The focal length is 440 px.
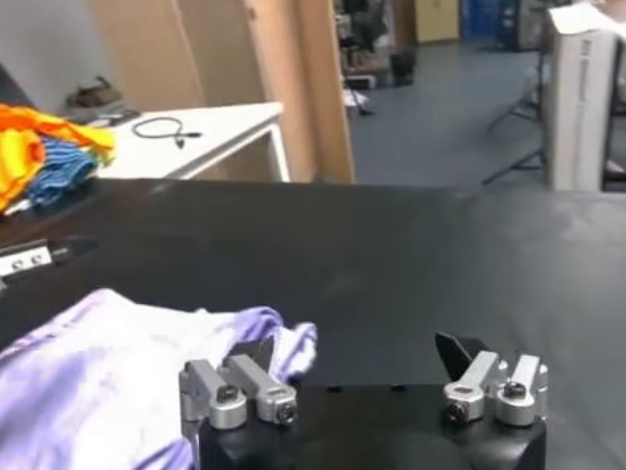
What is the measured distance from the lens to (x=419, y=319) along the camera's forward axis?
384mm

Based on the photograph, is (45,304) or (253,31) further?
(253,31)

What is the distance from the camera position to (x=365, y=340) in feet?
1.229

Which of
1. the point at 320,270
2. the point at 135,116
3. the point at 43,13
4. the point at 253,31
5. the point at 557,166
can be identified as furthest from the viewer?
the point at 43,13

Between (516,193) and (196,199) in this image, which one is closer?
(516,193)

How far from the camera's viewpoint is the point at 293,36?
2.284m

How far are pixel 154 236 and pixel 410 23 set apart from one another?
288.40 inches

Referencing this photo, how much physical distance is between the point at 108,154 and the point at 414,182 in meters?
1.927

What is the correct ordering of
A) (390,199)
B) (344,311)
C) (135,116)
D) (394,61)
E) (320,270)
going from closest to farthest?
(344,311) < (320,270) < (390,199) < (135,116) < (394,61)

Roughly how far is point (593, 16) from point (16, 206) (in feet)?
4.788

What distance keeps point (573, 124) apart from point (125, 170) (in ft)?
3.623

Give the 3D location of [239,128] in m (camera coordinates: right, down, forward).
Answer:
(-0.197, -0.288, 1.197)

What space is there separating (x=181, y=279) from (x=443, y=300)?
30.7 centimetres

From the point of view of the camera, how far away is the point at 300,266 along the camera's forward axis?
498 mm

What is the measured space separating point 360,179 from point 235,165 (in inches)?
32.38

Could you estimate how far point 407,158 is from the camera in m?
2.995

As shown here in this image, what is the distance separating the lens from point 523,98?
11.214 feet

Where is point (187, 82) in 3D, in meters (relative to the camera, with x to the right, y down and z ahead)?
(-0.672, -0.816, 2.396)

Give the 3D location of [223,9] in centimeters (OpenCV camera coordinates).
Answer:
(-40.5, -102.0, 201.4)

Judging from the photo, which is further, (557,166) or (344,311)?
(557,166)

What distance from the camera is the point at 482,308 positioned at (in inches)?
14.94

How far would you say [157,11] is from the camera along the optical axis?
88.10 inches

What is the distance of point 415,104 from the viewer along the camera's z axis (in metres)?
4.132
